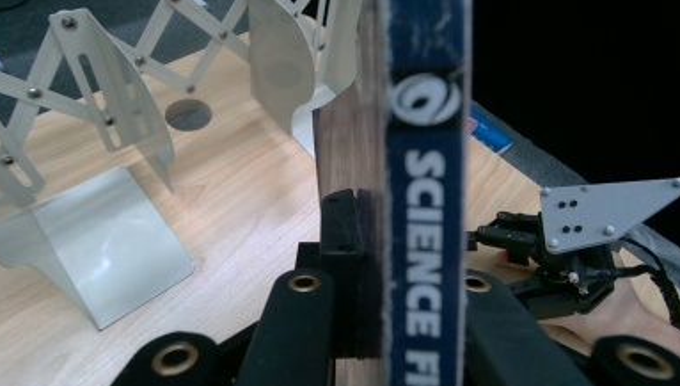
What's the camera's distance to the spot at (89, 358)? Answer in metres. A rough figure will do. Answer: Close to 0.27 m.
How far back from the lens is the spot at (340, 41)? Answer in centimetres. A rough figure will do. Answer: That's 43 cm.
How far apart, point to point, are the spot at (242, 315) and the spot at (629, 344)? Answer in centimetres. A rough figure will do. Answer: Roughly 29 cm.
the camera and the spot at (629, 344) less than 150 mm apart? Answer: yes
